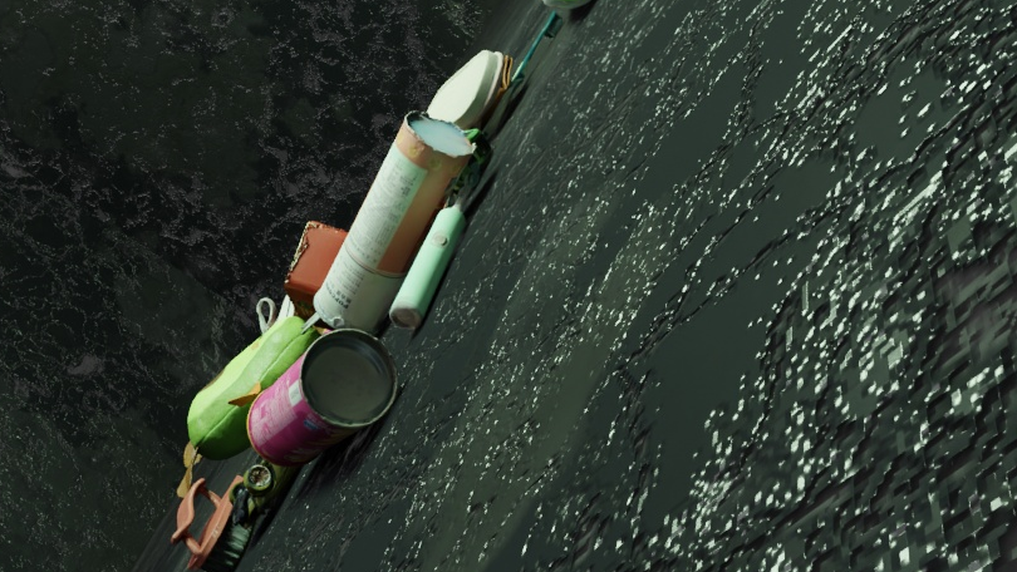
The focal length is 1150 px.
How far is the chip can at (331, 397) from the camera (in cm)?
87.2
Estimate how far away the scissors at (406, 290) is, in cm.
117.4
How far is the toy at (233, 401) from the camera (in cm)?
133.0
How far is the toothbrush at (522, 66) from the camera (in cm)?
124.7
